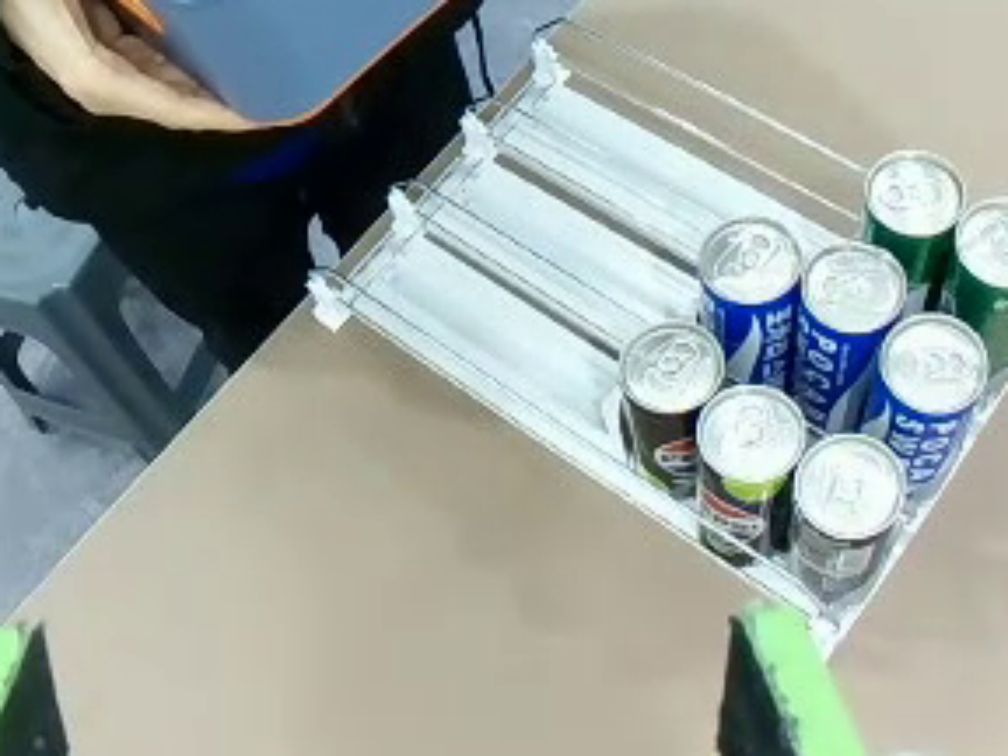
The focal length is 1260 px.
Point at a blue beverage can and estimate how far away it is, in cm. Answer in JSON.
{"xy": [750, 257], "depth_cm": 60.0}
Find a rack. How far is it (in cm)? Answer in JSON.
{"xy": [554, 229], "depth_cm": 79.4}
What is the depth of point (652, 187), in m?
0.793
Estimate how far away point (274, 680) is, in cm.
68.3
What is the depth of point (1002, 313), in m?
0.576
